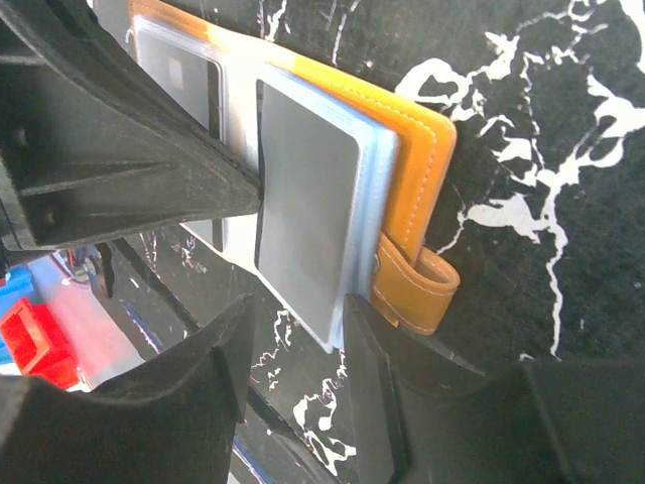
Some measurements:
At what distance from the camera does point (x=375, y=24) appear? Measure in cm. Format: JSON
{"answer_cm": 11.6}
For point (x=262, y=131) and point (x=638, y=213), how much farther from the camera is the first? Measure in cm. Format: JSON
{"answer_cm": 5.9}
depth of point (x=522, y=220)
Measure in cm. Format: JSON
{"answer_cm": 11.1}
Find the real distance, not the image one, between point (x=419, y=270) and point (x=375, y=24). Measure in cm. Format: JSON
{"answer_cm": 7.0}
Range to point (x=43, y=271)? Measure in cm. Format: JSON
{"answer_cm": 63.0}
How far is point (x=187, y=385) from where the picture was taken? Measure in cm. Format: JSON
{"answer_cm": 7.1}
